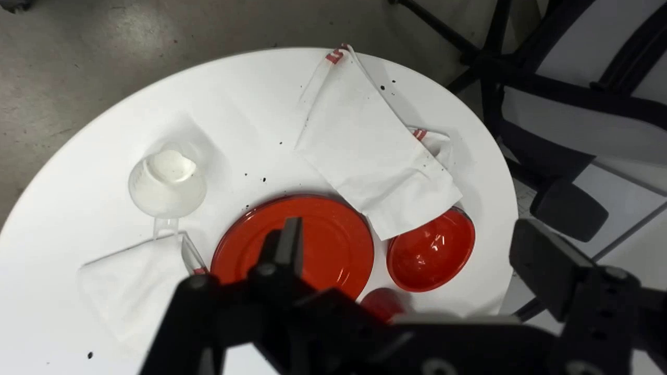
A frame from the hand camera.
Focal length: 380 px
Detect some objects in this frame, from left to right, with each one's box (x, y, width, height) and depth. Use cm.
white cloth towel: [77, 234, 112, 121], 54.2 cm
clear plastic measuring cup: [128, 142, 78, 96], 44.5 cm
red plate: [211, 195, 163, 104], 60.0 cm
white cloth towel: [295, 44, 167, 196], 52.9 cm
red cup: [360, 288, 51, 35], 66.2 cm
red bowl: [387, 208, 88, 84], 65.4 cm
black office chair: [389, 0, 278, 241], 66.7 cm

